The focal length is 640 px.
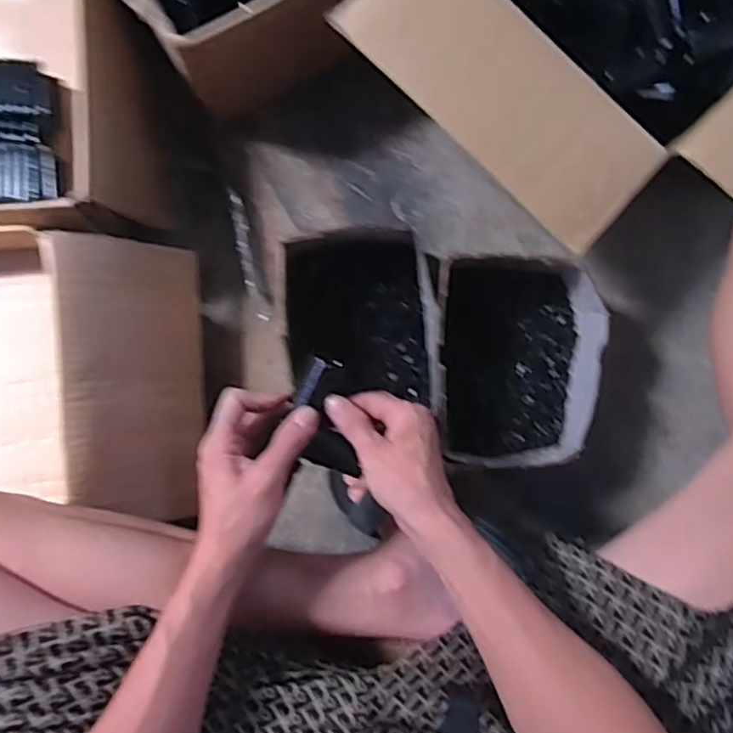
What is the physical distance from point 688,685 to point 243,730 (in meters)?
0.323

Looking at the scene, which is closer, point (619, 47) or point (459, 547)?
point (459, 547)

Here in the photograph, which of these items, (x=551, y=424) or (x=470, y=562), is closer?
(x=470, y=562)

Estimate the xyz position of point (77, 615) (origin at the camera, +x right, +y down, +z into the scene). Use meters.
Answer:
(-0.197, 0.175, 0.475)

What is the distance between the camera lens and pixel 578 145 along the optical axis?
57.1 cm

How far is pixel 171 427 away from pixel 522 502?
1.232 feet

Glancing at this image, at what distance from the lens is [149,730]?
417 millimetres

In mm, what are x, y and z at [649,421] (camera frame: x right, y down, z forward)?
(324, 63, 695)

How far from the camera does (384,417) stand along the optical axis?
20.41 inches

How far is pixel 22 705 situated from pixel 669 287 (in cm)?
71.6

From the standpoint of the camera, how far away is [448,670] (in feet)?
1.603

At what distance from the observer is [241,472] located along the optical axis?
1.613 feet

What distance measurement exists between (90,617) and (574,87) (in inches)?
22.97

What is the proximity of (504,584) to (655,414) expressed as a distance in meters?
0.361

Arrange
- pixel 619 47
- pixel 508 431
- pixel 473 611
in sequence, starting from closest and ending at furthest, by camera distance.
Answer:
pixel 473 611, pixel 619 47, pixel 508 431

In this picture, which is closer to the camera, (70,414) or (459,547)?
(459,547)

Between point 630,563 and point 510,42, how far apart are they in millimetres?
471

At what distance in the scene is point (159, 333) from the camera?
633 millimetres

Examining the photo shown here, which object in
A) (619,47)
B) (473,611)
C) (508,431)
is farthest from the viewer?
(508,431)

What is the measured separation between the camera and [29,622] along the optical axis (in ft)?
1.541

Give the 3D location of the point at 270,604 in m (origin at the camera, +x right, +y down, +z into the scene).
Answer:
(-0.073, 0.194, 0.534)

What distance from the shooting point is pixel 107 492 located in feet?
1.943

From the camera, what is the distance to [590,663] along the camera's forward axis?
407 mm
